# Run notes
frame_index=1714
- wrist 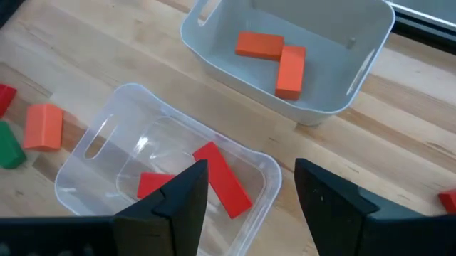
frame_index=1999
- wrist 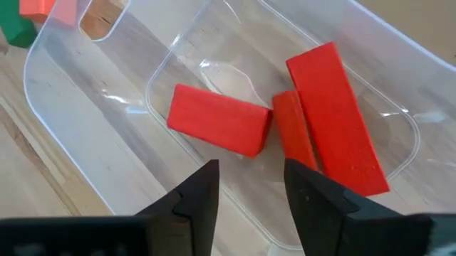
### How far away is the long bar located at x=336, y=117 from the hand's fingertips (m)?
0.058

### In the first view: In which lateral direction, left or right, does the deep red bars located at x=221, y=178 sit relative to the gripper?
left

